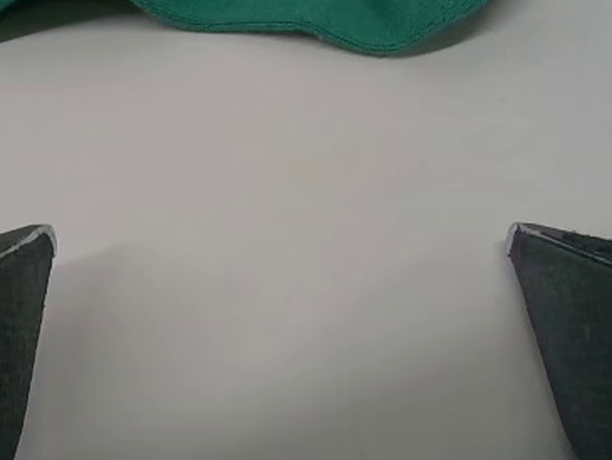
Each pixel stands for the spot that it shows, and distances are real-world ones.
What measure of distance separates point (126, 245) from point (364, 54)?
65mm

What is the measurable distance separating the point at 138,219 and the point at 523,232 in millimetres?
62

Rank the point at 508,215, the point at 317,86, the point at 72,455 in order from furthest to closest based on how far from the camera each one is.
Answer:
the point at 317,86 → the point at 508,215 → the point at 72,455

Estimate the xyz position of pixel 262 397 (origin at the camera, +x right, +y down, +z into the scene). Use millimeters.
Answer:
(-6, 23, 96)

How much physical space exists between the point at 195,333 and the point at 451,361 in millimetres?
38

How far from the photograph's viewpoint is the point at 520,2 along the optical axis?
0.146 meters

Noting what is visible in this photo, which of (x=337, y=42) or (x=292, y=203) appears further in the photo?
(x=337, y=42)

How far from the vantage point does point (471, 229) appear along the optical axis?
11.2 cm

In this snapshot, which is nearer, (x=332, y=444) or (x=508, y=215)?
(x=332, y=444)

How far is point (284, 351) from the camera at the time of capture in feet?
0.328

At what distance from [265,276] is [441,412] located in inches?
1.28

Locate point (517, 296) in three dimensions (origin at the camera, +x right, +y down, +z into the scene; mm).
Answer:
(32, 10, 106)

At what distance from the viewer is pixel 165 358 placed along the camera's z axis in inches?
3.89

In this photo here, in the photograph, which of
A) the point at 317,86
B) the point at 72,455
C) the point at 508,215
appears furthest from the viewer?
the point at 317,86

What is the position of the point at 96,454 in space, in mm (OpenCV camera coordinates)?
(-29, 30, 90)

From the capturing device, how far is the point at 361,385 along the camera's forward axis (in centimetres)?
9.8

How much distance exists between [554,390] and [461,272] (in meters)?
0.021

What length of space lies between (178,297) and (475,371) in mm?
45

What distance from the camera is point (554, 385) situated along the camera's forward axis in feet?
0.314

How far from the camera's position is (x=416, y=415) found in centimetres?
9.5

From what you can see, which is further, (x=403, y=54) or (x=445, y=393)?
(x=403, y=54)

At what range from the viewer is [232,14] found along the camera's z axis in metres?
0.146

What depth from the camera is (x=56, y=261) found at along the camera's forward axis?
0.357 ft
